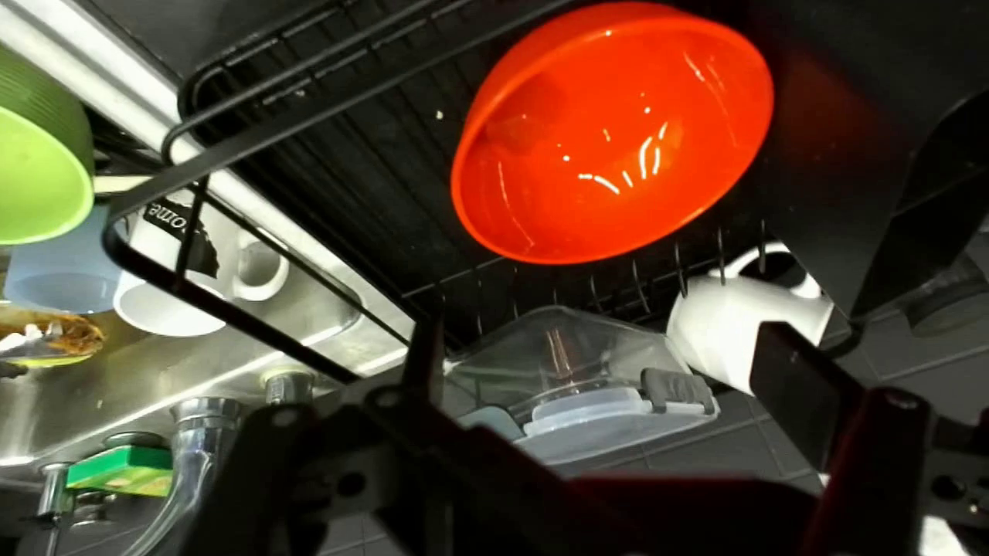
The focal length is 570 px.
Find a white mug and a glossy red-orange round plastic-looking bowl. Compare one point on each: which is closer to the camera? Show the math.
White mug: pixel (719, 315), depth ≈ 41.0 cm
Glossy red-orange round plastic-looking bowl: pixel (616, 128), depth ≈ 28.5 cm
Compare the depths: 28.5 < 41.0
Answer: glossy red-orange round plastic-looking bowl
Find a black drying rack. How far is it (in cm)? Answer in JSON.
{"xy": [324, 109], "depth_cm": 16.2}
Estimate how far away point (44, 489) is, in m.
0.603
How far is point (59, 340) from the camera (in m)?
0.537
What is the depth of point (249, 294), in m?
0.481
